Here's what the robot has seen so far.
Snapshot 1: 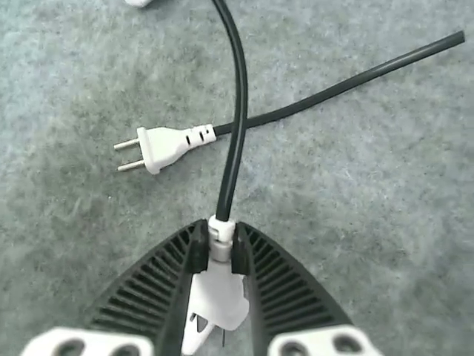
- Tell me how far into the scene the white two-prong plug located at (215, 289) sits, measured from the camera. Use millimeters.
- I'd say 135 mm.
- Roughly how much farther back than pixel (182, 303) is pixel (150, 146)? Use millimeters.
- I'd say 89 mm.
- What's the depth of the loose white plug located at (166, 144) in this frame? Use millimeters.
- 187 mm or so.
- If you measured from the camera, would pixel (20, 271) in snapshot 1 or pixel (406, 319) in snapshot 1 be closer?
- Pixel (406, 319) in snapshot 1 is the nearer one.
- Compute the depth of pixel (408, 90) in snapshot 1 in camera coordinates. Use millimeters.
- About 201 mm.
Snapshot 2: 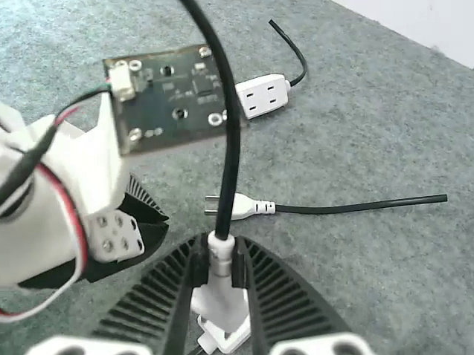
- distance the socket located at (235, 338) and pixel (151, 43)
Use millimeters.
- About 327 mm, straight-line.
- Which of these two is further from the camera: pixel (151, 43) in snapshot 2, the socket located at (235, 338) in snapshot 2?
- Pixel (151, 43) in snapshot 2 is further.
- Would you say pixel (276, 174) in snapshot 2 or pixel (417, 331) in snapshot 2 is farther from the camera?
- pixel (276, 174) in snapshot 2
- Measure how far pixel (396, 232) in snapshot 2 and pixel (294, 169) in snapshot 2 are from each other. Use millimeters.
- approx 94 mm
